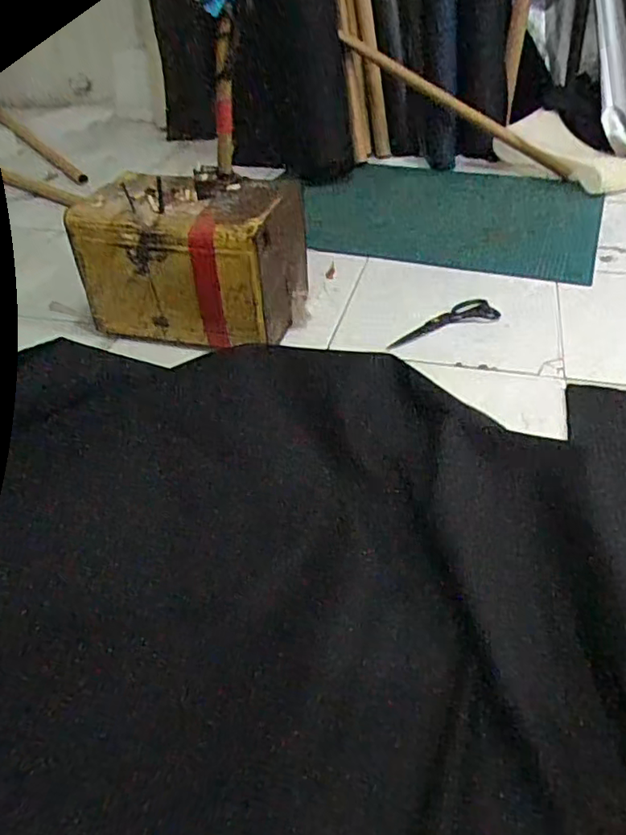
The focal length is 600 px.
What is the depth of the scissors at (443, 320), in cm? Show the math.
Edge pixels: (387, 347), (500, 315)
Physical size across the line of sight ≈ 21.5 cm
Size in the image = √((500 - 387)² + (347 - 315)²) = 117 px
Distance = focal length · physical size / size in the image = 600 · 21.5 / 117 = 110.3 cm
